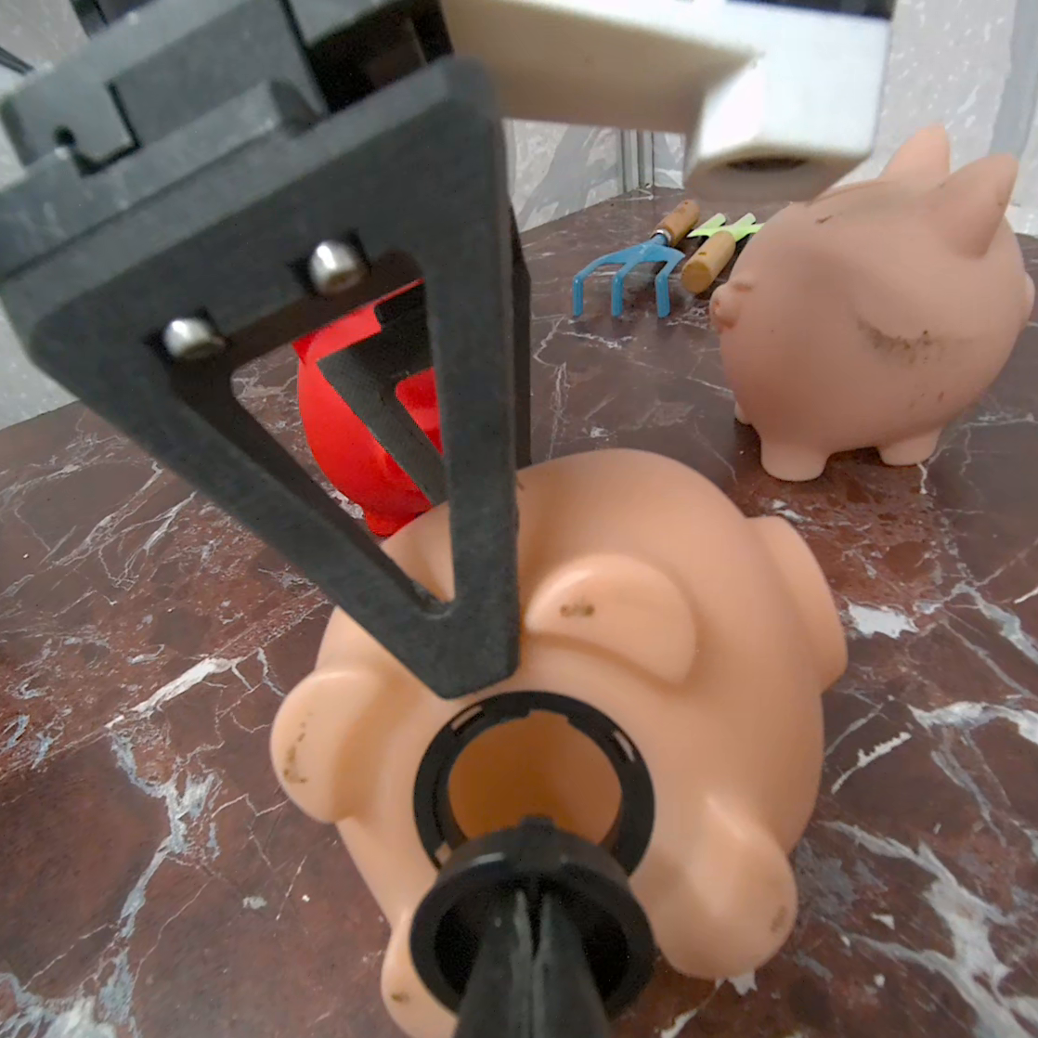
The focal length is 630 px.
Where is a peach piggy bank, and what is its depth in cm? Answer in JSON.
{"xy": [683, 652], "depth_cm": 10.4}
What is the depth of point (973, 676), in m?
0.201
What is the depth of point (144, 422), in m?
0.086
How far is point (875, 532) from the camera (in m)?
0.256
